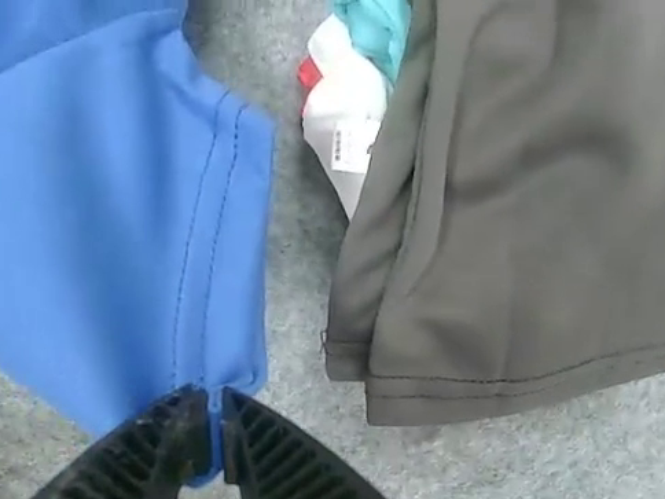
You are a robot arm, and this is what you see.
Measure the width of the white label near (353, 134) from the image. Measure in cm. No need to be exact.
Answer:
around 1 cm
